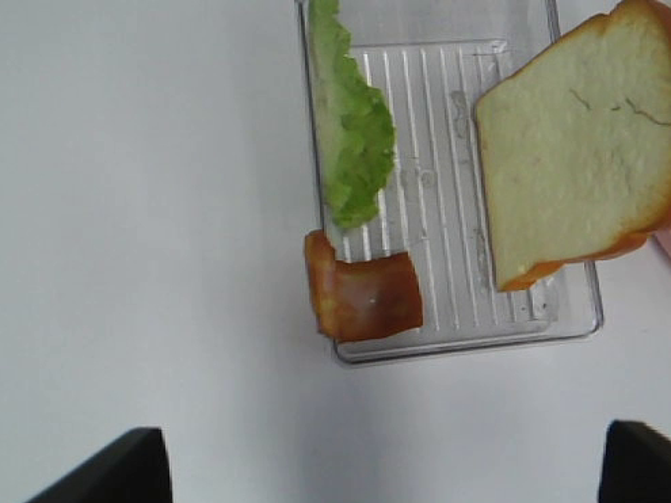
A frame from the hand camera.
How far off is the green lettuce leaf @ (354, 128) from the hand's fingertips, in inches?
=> 7.9 in
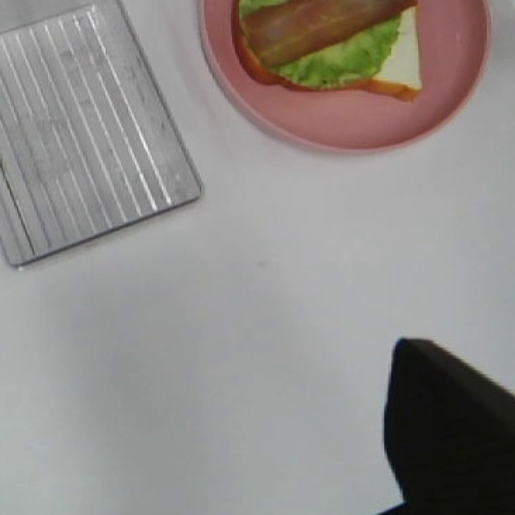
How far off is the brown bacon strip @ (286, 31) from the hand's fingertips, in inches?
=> 16.2 in
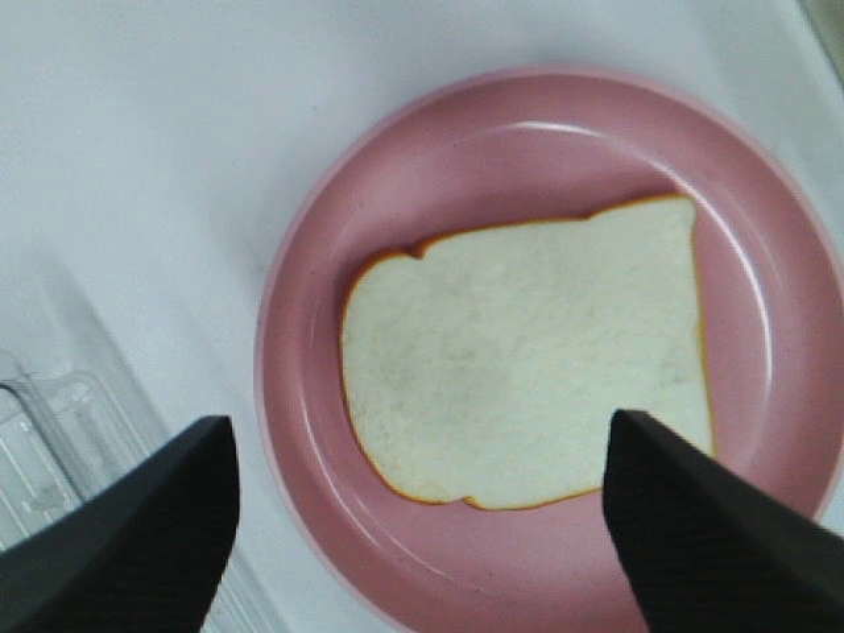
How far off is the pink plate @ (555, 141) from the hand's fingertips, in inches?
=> 6.1 in
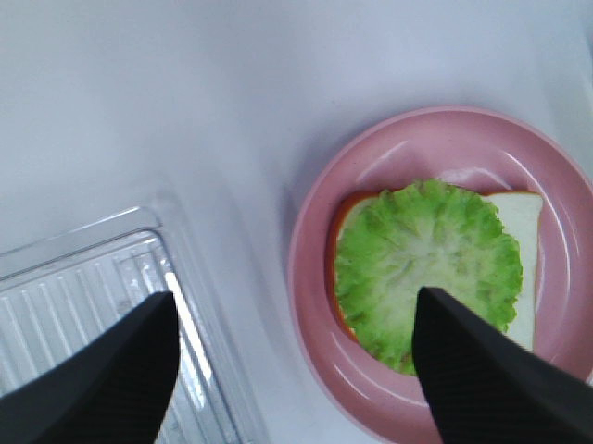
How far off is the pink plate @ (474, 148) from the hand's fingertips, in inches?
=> 8.6 in
